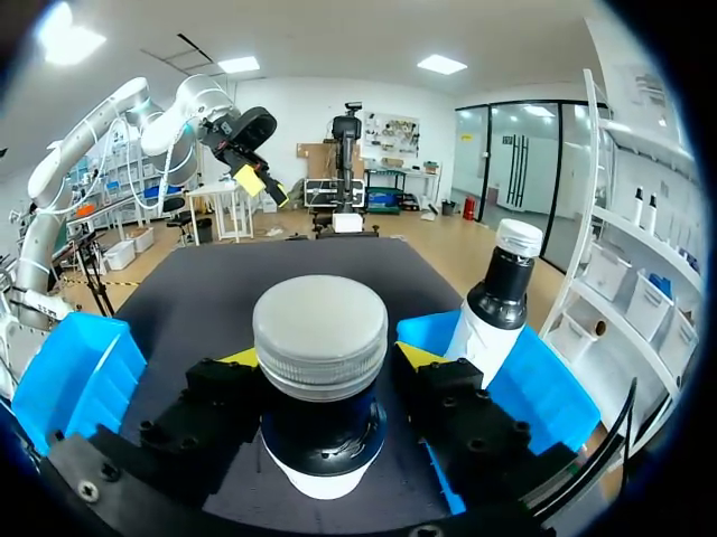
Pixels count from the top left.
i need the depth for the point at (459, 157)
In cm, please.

413.2 centimeters

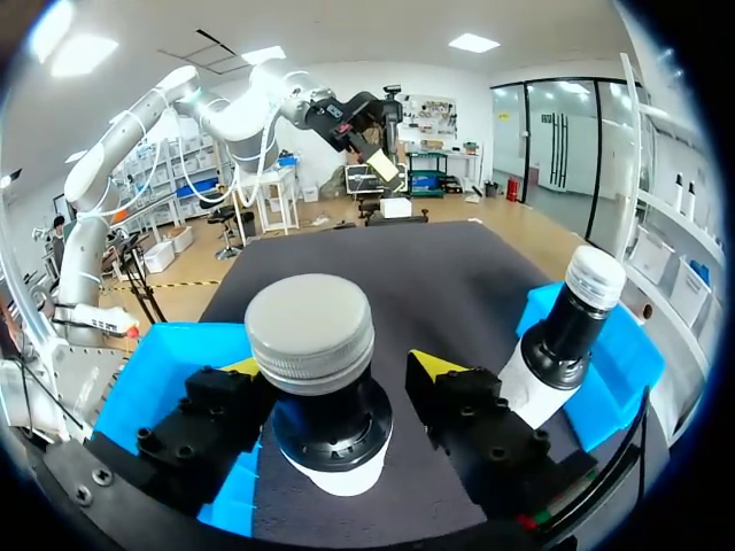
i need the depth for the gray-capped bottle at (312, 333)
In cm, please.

6.7 centimeters

